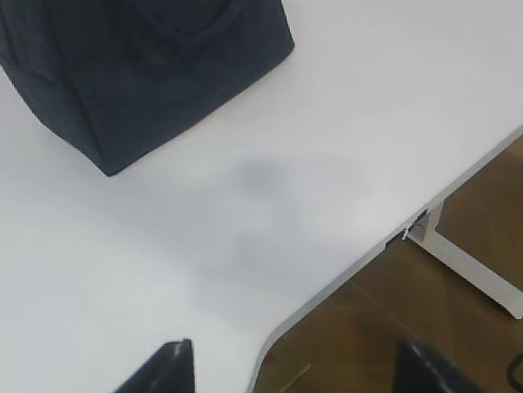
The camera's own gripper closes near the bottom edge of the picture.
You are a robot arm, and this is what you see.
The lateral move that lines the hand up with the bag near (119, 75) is 10.7 centimetres to the left.
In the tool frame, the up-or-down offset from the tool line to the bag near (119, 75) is 5.4 centimetres up.
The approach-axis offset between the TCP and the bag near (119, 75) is 23.7 centimetres.
